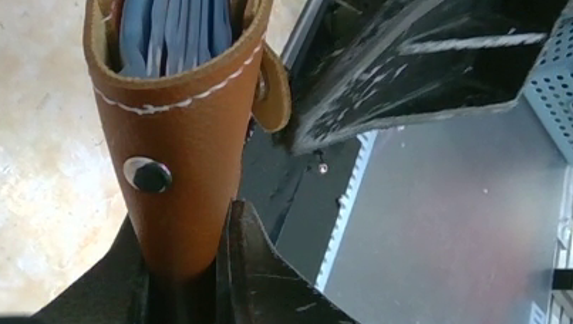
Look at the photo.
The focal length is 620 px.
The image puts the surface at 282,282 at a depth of 96 mm.
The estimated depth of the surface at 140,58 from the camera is 82 mm.
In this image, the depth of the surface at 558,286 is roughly 841 mm.
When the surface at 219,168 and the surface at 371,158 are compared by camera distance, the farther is the surface at 371,158.
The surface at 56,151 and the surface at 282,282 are 289 mm apart.
